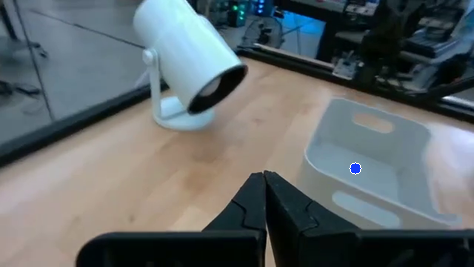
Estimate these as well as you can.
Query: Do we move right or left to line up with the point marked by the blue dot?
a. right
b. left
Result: a
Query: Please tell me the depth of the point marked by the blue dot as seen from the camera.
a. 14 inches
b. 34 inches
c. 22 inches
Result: a
